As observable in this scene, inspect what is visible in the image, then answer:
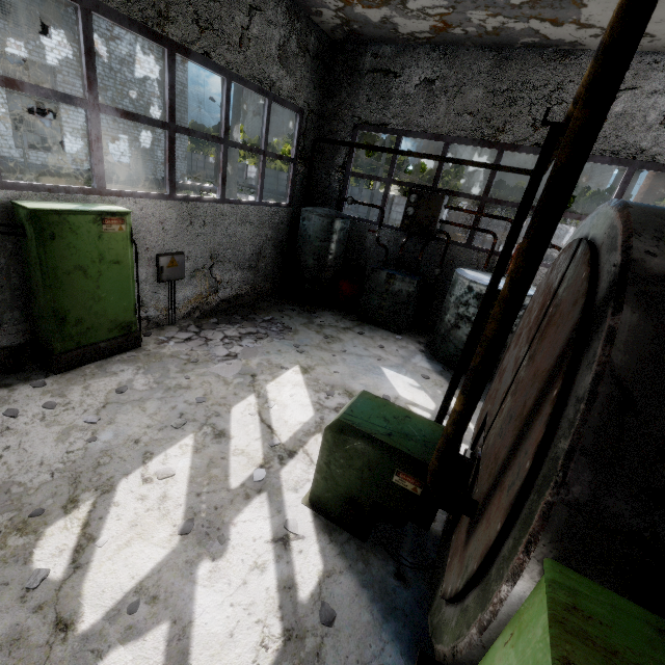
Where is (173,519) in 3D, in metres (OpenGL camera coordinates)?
(-1.68, -1.96, -3.50)

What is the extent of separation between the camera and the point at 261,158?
817 centimetres

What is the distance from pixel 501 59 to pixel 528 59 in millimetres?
553

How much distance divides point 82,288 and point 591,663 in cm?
638

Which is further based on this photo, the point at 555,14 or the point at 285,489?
the point at 555,14

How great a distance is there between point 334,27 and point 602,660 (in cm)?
1108

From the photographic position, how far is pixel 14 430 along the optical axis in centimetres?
411

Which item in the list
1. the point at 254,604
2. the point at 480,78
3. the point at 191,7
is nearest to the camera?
the point at 254,604

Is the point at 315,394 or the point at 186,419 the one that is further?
the point at 315,394

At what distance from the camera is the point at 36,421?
4.31 m

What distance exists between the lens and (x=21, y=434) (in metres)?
4.08

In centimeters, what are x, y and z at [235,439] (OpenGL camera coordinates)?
(-137, -150, -468)

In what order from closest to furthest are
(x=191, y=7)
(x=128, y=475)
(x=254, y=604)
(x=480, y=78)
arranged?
(x=254, y=604)
(x=128, y=475)
(x=191, y=7)
(x=480, y=78)

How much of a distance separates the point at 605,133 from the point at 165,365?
394 inches

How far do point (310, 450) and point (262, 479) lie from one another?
0.85 meters

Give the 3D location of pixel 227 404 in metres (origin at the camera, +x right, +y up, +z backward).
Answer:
(-1.68, -1.15, -5.31)

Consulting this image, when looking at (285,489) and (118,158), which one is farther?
(118,158)

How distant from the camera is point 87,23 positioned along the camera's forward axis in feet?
14.7

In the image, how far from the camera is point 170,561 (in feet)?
10.3

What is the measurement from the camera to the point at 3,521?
3.18m

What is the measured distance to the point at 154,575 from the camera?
9.88 feet

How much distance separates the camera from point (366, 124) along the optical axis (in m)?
9.15

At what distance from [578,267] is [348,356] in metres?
5.66
